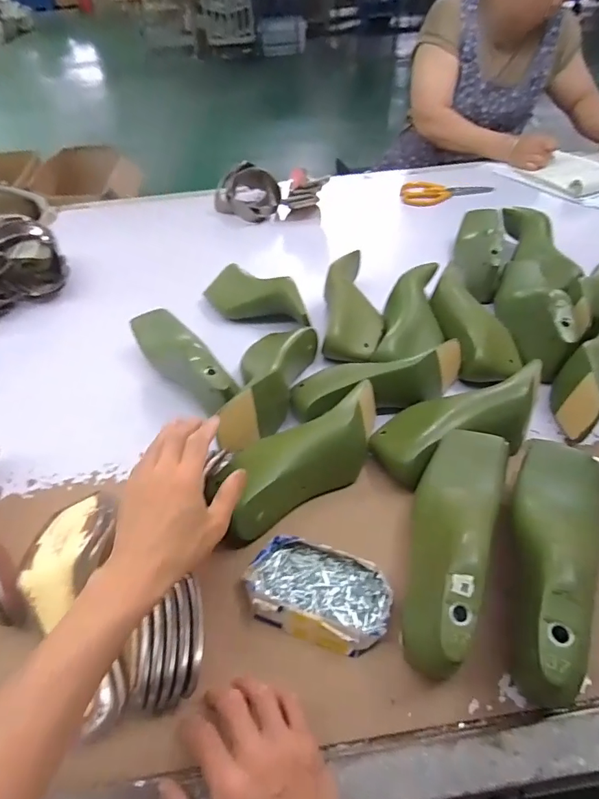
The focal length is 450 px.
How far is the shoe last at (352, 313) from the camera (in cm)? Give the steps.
Endpoints: (356, 250), (351, 362)
True size ≈ 17.2 cm
Apparent size = √((356 − 351)² + (362 − 250)²) = 112 px
Distance from the camera = focal length × true size ÷ apparent size = 450 × 17.2 ÷ 112 = 69.1 cm
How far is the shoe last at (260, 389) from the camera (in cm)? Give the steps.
Endpoints: (292, 331), (232, 453)
True size ≈ 17.7 cm
Apparent size = √((292 − 232)² + (453 − 331)²) = 136 px
Distance from the camera = focal length × true size ÷ apparent size = 450 × 17.7 ÷ 136 = 58.6 cm
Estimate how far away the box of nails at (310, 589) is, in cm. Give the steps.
Endpoints: (247, 568), (389, 620)
True size ≈ 14.1 cm
Apparent size = √((389 − 247)² + (620 − 568)²) = 151 px
Distance from the camera = focal length × true size ÷ apparent size = 450 × 14.1 ÷ 151 = 42.0 cm
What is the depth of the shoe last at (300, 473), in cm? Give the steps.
Endpoints: (207, 500), (374, 403)
True size ≈ 21.5 cm
Apparent size = √((374 − 207)² + (500 − 403)²) = 193 px
Distance from the camera = focal length × true size ÷ apparent size = 450 × 21.5 ÷ 193 = 50.1 cm
